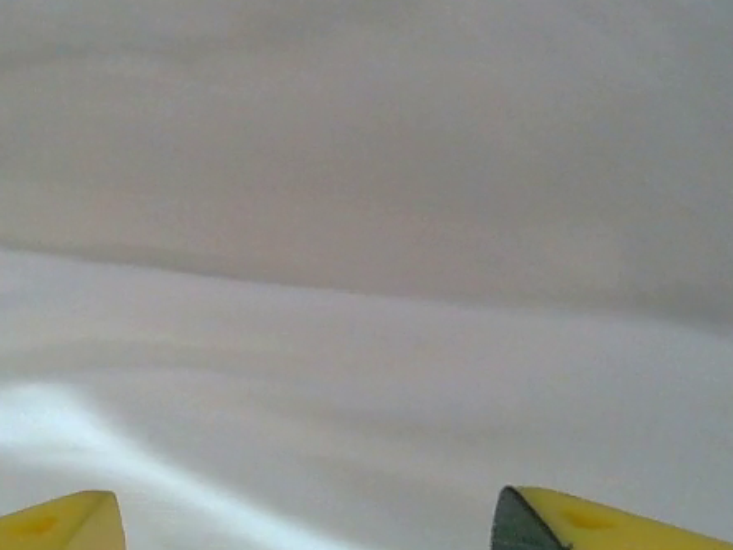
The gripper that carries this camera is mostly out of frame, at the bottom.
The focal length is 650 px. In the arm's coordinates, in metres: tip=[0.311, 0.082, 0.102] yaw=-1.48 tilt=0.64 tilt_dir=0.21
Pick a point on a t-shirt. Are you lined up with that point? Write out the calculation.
T-shirt: at (307, 427)
Where the gripper would land if lowered straight down: (338, 461)
Error right in the picture ≈ -0.009 m
Error up in the picture ≈ 0.010 m
Picture right, in the arm's axes = (cos(yaw), sin(yaw)) = (cos(-1.48), sin(-1.48)) = (0.091, -0.996)
Picture up, in the arm's axes = (-sin(yaw), cos(yaw)) = (0.996, 0.091)
Move = error right × picture right + error up × picture up = -0.009 × (0.091, -0.996) + 0.010 × (0.996, 0.091) = (0.009, 0.010) m
New position = tip + move = (0.311, 0.082) + (0.009, 0.010) = (0.320, 0.092) m
Length of the move = √(0.009² + 0.010²) = 0.013 m
Lined up (within 0.02 m)? 0.013 < 0.02, so yes
